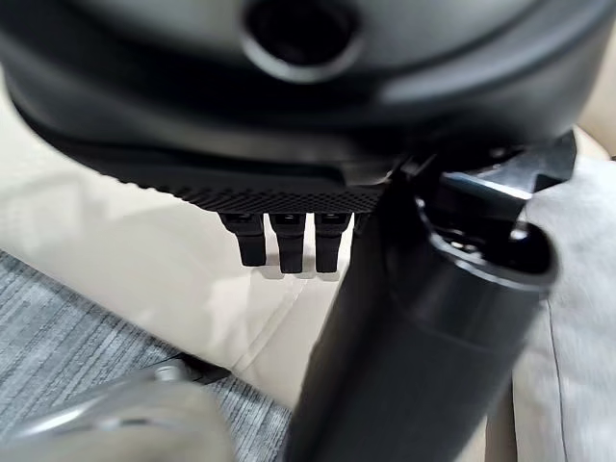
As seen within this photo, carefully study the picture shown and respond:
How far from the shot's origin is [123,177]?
2.53 inches

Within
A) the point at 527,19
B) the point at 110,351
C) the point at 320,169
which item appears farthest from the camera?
the point at 110,351

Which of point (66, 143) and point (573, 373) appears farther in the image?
point (573, 373)

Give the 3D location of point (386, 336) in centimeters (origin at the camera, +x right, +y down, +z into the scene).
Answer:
(1.4, 2.0, 6.3)

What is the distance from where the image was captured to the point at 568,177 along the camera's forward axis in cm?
6.1

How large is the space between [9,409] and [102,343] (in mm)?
167

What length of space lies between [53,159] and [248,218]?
0.177 m

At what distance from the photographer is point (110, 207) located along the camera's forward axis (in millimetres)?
202

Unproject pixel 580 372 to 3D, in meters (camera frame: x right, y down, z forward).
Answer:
(0.152, 0.076, 0.170)

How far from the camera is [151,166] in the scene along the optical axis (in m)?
0.060

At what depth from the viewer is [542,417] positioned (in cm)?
18.7

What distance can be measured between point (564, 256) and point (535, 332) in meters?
0.055

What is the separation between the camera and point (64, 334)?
0.529m

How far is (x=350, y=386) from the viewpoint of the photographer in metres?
0.070

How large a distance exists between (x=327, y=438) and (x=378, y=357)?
0.105 ft

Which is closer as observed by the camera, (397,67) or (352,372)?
(397,67)

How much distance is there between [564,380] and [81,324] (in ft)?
2.309

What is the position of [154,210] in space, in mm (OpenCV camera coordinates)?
(-120, -23, 209)

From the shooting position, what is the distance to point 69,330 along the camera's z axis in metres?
0.533

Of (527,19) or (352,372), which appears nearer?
(527,19)

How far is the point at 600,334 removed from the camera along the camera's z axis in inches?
6.51

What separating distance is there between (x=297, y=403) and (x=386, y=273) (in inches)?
2.39

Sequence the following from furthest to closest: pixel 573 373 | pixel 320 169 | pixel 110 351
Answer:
pixel 110 351 > pixel 573 373 > pixel 320 169
